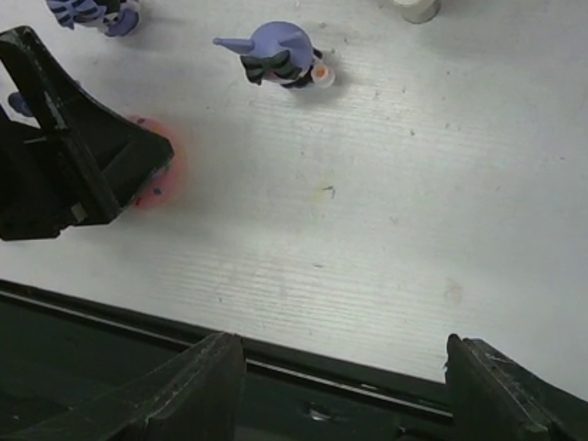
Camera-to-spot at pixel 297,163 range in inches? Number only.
14.1
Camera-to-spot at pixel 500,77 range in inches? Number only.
12.4
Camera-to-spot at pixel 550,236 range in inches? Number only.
12.2
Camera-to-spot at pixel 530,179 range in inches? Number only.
12.3
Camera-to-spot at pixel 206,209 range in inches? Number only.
15.0
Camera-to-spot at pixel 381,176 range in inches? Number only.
13.4
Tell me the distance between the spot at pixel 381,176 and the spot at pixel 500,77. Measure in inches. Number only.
3.5
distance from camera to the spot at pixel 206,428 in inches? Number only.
4.2
